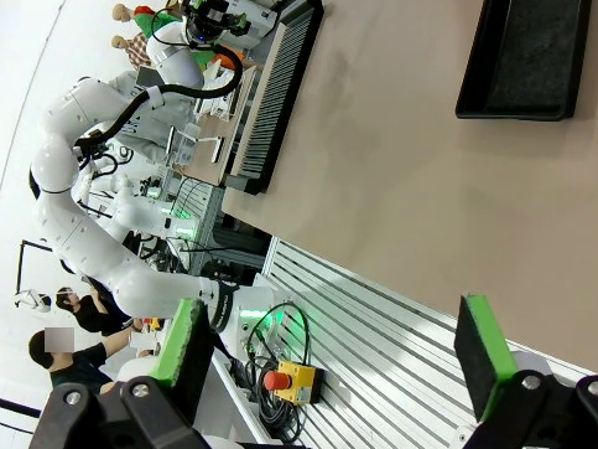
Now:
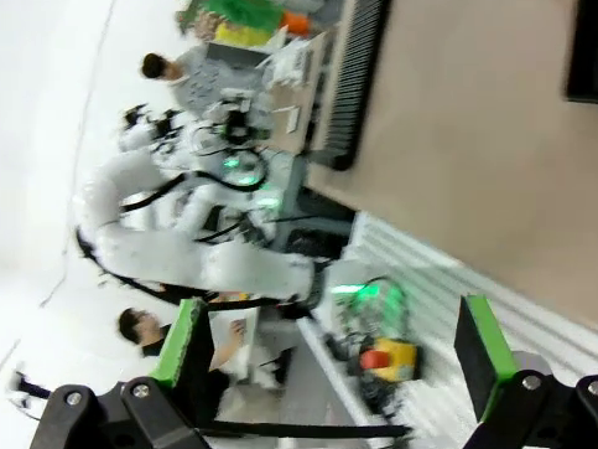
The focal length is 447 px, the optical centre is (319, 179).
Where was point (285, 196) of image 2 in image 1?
[201, 227]
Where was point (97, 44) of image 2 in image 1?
[34, 59]
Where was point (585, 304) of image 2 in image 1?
hidden
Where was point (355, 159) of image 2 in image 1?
[269, 183]
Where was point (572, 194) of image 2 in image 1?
[463, 205]
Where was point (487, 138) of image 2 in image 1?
[388, 157]
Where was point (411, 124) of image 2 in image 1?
[321, 148]
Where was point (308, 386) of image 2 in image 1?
[214, 411]
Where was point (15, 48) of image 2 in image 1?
out of view
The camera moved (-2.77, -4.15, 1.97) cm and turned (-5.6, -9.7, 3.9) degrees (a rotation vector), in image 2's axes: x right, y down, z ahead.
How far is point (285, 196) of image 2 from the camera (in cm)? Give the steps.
In image 1: (201, 227)
Lens distortion: small
With the camera's turn undone = (201, 227) rotated by (5.6, 9.7, -3.9) degrees = (282, 187)
Shift in y = 187 − 196 = -9 px, too small to triangulate
Estimated depth ≈ 214.5 cm
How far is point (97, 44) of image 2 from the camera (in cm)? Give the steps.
In image 1: (34, 59)
Lens distortion: too large to triangulate
Estimated depth ≈ 481.8 cm
